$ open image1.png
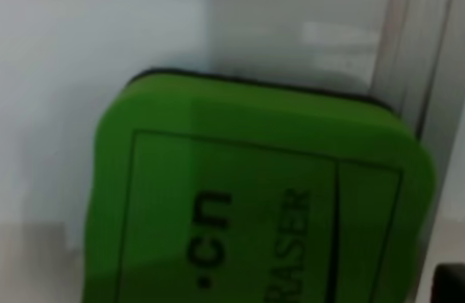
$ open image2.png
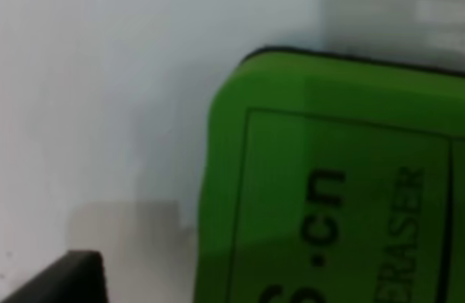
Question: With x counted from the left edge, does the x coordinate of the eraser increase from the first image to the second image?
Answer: Yes

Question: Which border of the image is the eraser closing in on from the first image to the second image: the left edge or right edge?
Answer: Right edge

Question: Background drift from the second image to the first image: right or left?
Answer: Left

